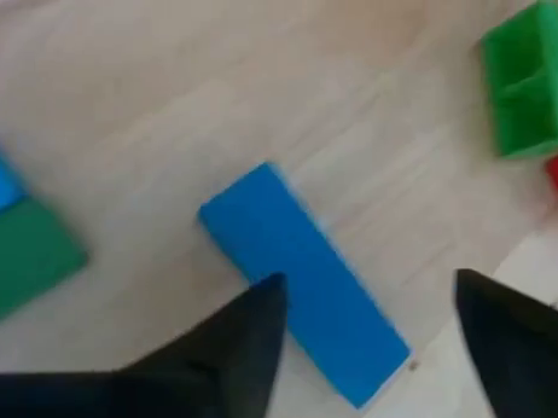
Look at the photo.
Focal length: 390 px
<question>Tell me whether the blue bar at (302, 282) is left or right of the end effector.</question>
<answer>left</answer>
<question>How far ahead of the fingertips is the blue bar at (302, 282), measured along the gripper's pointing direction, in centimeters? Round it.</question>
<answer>2 centimetres</answer>
